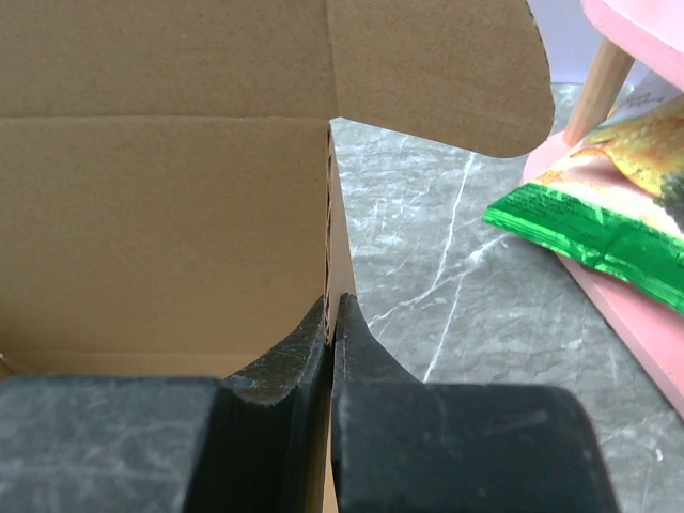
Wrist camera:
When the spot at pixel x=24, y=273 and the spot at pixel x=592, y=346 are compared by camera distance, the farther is the spot at pixel x=592, y=346.
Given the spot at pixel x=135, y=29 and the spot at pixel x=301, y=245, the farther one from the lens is the spot at pixel x=301, y=245.
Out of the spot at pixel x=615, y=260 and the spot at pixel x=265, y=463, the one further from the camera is the spot at pixel x=615, y=260.
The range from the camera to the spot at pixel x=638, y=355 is 12 in.
